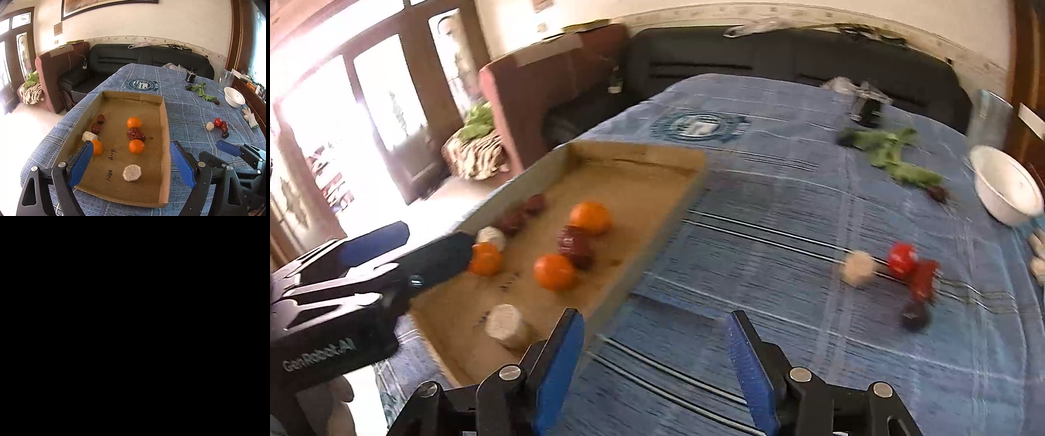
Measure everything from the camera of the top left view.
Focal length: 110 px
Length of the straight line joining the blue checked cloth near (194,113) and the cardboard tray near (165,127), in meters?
0.167 meters.
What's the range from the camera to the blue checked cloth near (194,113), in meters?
0.340 meters.
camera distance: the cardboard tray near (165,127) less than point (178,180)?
No.
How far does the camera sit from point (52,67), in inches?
41.0 inches.
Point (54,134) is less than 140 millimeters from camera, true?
No.
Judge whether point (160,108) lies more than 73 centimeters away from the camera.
No.
